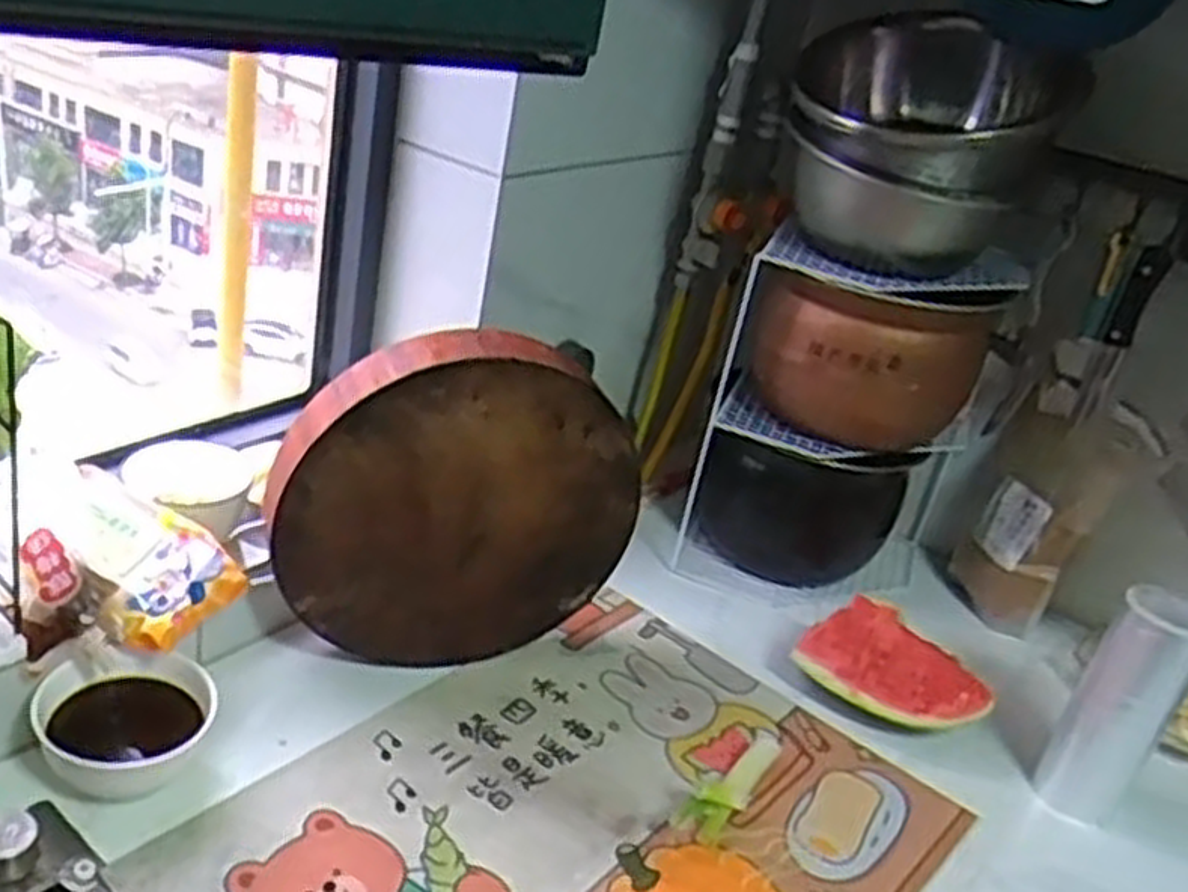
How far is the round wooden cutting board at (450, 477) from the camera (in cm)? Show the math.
Opposite edges: (262, 503), (640, 503)
Real span ≈ 32.6 cm
Span in the image = 640 − 262 = 378 px
Focal length ≈ 1100 px
Distance = focal length × real span / span in the image = 1100 × 32.6 / 378 = 94.9 cm
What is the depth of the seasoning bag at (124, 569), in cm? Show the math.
Opposite edges: (53, 468), (182, 637)
Real span ≈ 17.1 cm
Span in the image = √((182 − 53)² + (637 − 468)²) = 213 px
Distance = focal length × real span / span in the image = 1100 × 17.1 / 213 = 88.3 cm
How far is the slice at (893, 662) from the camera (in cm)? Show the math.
Opposite edges: (824, 618), (959, 726)
Real span ≈ 15.7 cm
Span in the image = √((959 − 824)² + (726 − 618)²) = 173 px
Distance = focal length × real span / span in the image = 1100 × 15.7 / 173 = 99.8 cm
